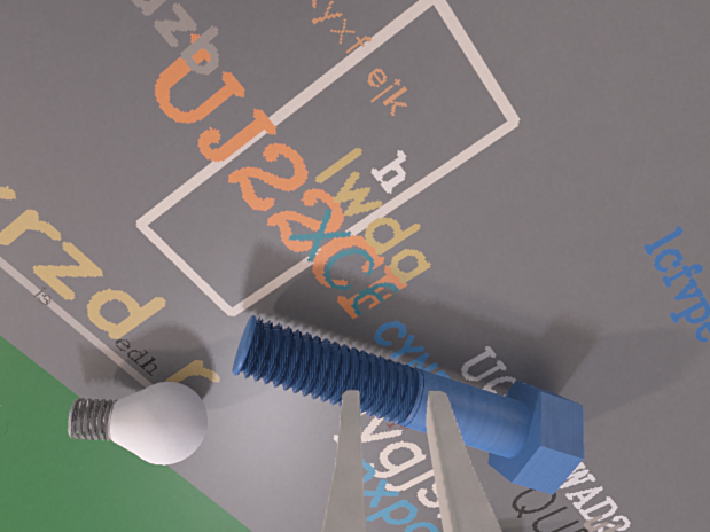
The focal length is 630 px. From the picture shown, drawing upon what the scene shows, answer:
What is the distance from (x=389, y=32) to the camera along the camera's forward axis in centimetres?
16.5

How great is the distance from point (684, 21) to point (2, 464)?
27.2 cm

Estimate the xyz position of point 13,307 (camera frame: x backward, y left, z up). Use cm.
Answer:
(-20.4, 11.2, -1.4)

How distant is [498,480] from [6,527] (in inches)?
8.00

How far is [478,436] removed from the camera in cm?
20.4

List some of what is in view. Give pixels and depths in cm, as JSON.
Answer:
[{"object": "bolt", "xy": [398, 392], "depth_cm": 19.8}, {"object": "bulb", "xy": [145, 422], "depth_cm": 20.0}]

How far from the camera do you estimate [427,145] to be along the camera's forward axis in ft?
0.592

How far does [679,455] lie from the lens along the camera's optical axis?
9.71 inches

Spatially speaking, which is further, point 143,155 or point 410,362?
point 410,362

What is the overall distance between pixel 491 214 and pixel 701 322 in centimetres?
8.6

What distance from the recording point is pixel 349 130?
0.583 feet

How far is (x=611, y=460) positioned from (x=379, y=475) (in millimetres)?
91

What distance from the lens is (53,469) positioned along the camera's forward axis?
0.242 metres

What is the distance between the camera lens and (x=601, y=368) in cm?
22.4

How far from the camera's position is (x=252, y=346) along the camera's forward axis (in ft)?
0.615

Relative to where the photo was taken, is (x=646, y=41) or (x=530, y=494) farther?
(x=530, y=494)

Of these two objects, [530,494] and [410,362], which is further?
[530,494]

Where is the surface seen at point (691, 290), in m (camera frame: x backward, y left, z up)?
(-0.208, -0.110, -0.008)
